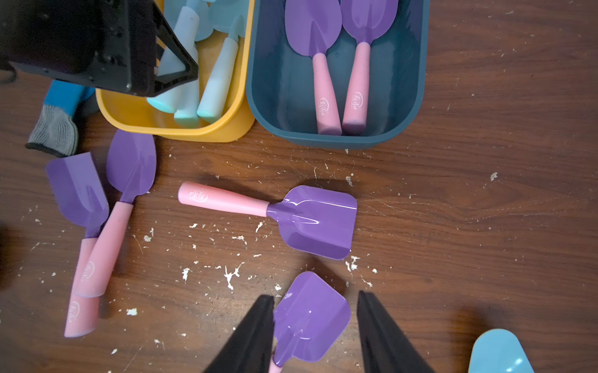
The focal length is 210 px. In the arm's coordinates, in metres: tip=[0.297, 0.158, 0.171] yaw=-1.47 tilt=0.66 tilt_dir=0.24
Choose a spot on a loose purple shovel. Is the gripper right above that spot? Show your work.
Loose purple shovel: pixel (310, 319)
Going straight down, the gripper lands at: (320, 260)
Error right in the picture: about -0.011 m
Error up in the picture: about -0.058 m
Picture right, in the arm's axes = (cos(yaw), sin(yaw)) = (cos(-1.47), sin(-1.47)) = (0.101, -0.995)
Picture up, in the arm's axes = (-sin(yaw), cos(yaw)) = (0.995, 0.101)
Move = error right * picture right + error up * picture up = -0.011 * (0.101, -0.995) + (-0.058) * (0.995, 0.101) = (-0.059, 0.005) m
New position = tip + move = (0.297, 0.158) + (-0.059, 0.005) = (0.238, 0.163) m
Distance to move = sqrt((-0.059)^2 + 0.005^2) = 0.059 m
Lined up (within 0.02 m)? 0.059 >= 0.02, so no
